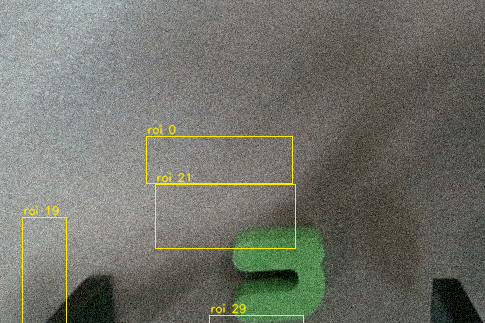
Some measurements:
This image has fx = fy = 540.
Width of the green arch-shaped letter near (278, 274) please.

1 in.

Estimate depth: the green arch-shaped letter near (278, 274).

6 in.

